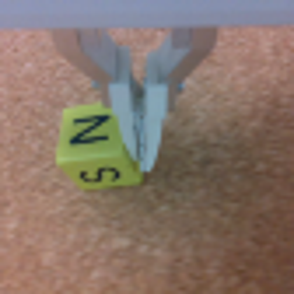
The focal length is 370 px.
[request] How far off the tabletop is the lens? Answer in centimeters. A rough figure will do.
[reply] 18 centimetres
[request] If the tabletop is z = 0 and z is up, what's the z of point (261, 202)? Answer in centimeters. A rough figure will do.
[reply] 0 centimetres
